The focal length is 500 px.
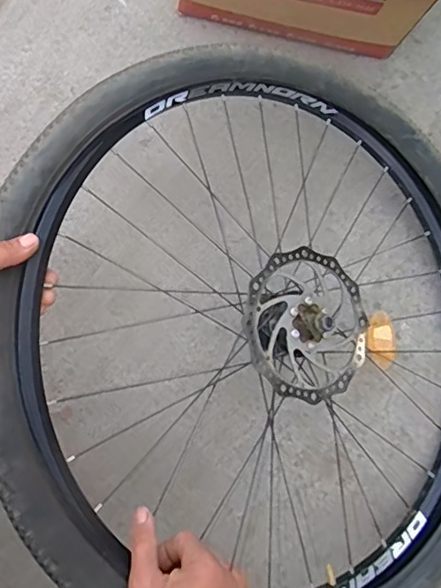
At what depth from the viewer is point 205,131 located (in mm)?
693

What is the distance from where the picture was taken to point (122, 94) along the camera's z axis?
1.527 feet

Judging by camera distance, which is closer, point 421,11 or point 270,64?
point 270,64

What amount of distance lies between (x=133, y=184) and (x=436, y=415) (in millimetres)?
489

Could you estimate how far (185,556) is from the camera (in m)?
0.46

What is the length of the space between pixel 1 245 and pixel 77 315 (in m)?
0.24

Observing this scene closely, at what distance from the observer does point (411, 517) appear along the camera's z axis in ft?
2.08

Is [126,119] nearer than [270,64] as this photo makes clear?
Yes

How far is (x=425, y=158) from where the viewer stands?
65.3cm

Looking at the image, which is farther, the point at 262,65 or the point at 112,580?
the point at 262,65

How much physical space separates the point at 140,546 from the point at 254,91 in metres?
0.47

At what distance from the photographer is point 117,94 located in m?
0.46

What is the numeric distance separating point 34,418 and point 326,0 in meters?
0.64

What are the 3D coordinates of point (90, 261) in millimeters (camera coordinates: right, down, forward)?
(-174, -44, 650)

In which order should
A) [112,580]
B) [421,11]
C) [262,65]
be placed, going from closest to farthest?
1. [112,580]
2. [262,65]
3. [421,11]

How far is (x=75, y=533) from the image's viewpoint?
16.77 inches

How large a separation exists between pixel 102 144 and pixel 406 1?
475 millimetres

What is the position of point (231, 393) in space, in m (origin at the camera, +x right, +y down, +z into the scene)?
(0.009, 0.120, 0.658)

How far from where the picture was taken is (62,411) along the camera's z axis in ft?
2.04

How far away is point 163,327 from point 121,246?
0.12 meters

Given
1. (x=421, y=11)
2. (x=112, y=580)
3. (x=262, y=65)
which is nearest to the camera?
(x=112, y=580)

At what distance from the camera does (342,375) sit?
0.55m

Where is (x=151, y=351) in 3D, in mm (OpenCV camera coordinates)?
(-91, 71, 648)
